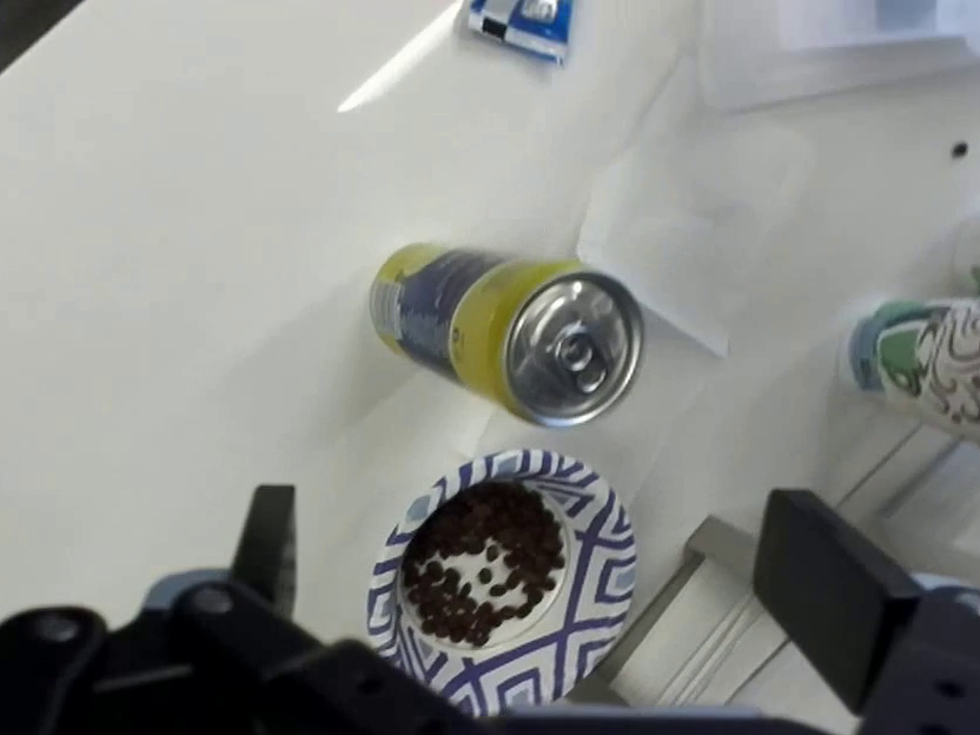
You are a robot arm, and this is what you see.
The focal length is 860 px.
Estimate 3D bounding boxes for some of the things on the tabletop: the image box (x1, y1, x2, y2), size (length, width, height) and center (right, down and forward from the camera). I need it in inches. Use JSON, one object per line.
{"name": "yellow soda can", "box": [370, 243, 644, 426], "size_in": [2.1, 2.1, 5.7], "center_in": [-0.3, -0.8, 14.1]}

